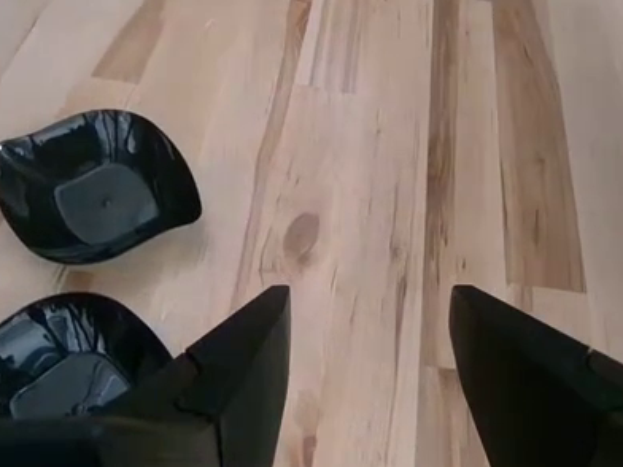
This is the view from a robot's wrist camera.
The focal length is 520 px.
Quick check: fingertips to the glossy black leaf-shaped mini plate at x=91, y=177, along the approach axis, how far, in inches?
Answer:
6.8 inches.
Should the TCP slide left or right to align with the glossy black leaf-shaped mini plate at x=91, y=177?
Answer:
Left.
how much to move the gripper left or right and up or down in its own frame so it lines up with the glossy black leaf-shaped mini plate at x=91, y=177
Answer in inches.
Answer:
5.5 inches to the left and 0.9 inches down.
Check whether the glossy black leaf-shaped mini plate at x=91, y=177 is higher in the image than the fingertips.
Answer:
Yes.
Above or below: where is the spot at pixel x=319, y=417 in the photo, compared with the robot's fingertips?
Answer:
Below.
